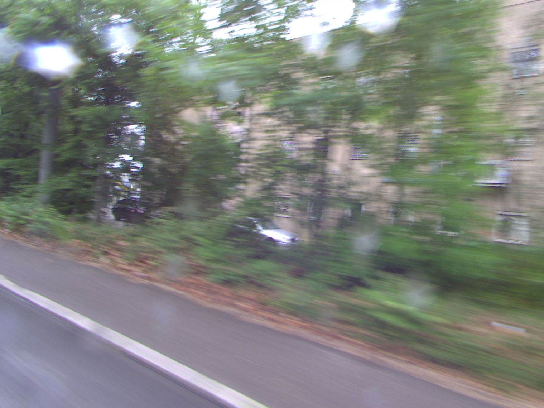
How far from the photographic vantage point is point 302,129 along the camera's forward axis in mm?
7577

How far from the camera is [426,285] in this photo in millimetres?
4818

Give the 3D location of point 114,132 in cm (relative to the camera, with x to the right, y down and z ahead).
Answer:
(-401, -176, 943)

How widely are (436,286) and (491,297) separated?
2.39 feet

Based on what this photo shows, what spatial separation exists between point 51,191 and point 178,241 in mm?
4954

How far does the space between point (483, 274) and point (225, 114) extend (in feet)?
23.2

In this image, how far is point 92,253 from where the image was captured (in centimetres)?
697

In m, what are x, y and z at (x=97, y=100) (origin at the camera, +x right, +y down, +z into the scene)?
(-4.52, -2.57, 9.63)

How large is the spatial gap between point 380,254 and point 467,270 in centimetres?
112

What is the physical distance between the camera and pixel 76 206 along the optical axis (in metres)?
12.0

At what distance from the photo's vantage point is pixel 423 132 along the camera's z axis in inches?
192

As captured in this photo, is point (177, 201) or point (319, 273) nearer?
point (319, 273)

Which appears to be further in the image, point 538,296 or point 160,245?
point 160,245

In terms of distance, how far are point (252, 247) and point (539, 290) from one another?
4.45m

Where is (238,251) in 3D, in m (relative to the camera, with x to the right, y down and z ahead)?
(-0.59, 0.81, 6.34)

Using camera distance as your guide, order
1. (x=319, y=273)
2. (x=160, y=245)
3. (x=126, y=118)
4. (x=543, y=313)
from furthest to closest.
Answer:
(x=126, y=118), (x=319, y=273), (x=160, y=245), (x=543, y=313)

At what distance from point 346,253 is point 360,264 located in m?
0.27

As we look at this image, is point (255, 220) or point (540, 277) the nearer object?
point (540, 277)

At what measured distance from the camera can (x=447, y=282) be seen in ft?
15.7

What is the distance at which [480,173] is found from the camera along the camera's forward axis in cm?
458

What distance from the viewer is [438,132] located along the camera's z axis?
484cm

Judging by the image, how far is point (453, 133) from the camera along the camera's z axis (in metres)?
5.01

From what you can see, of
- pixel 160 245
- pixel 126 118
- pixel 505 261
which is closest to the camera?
pixel 505 261
